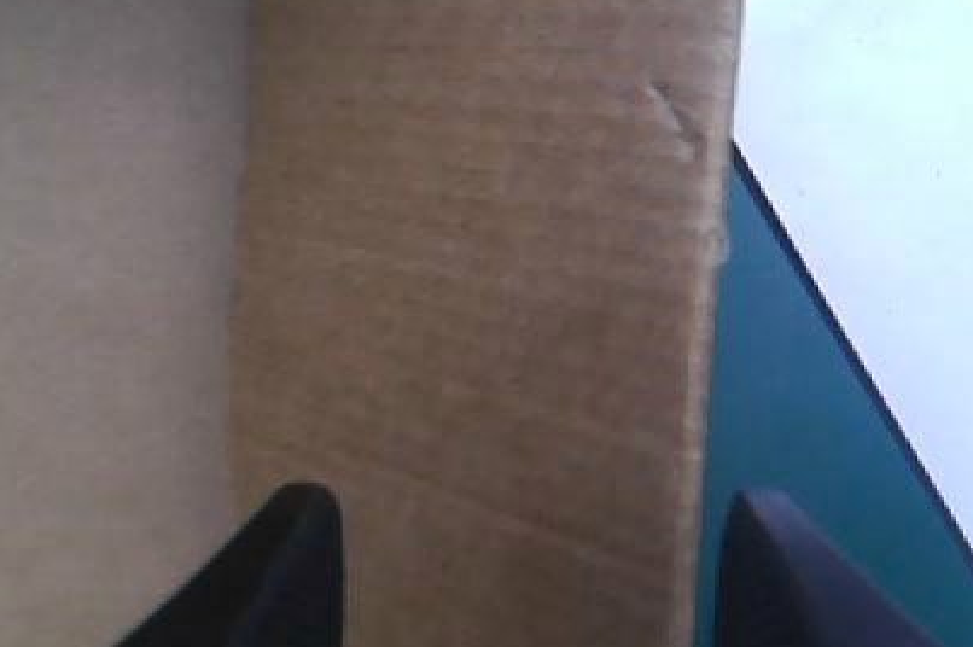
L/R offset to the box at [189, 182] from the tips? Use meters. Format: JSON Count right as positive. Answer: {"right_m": -0.068}
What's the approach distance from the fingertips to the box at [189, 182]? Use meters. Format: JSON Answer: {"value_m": 0.129}
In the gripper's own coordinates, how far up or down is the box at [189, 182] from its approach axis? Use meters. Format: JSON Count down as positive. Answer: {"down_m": -0.002}
